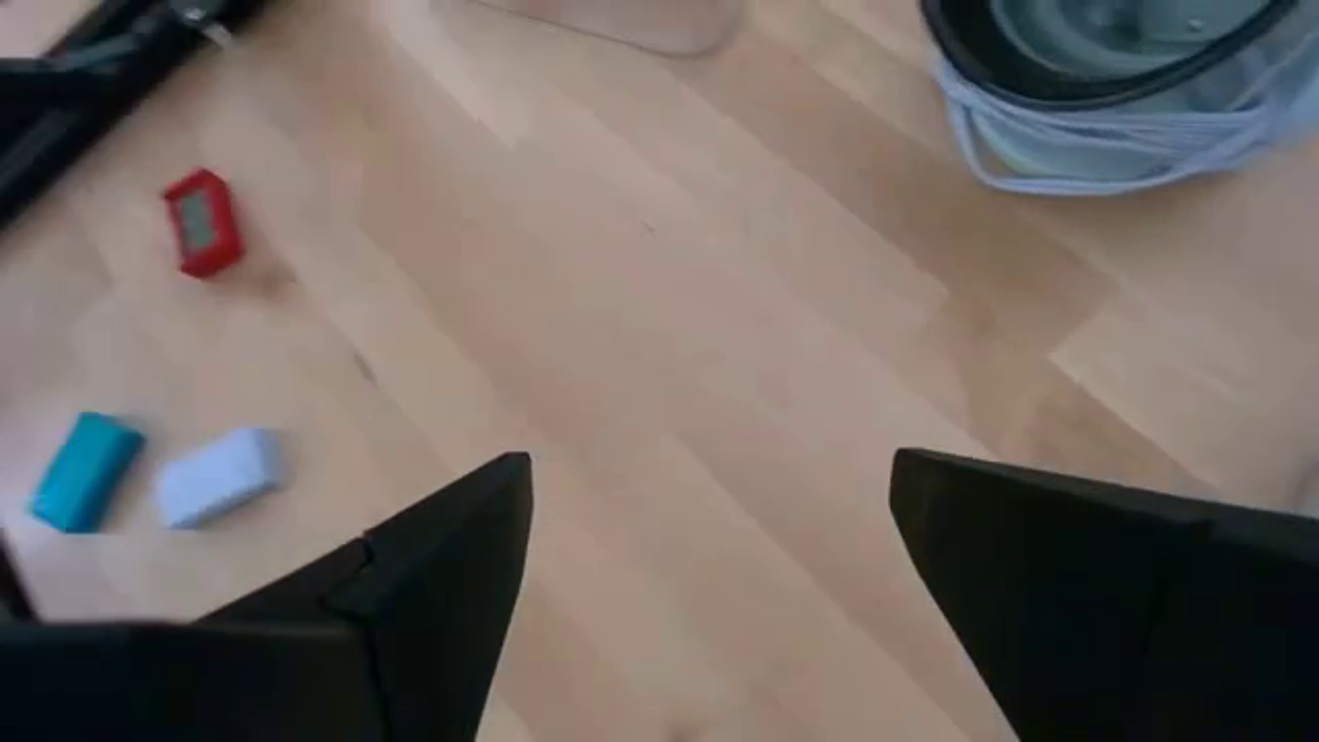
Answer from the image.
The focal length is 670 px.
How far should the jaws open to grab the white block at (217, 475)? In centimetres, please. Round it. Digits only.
4

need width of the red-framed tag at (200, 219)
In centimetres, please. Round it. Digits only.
4

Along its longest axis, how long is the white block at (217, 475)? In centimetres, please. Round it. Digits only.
7

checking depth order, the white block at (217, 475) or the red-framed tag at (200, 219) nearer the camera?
white block

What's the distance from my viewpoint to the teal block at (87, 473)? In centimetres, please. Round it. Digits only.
37

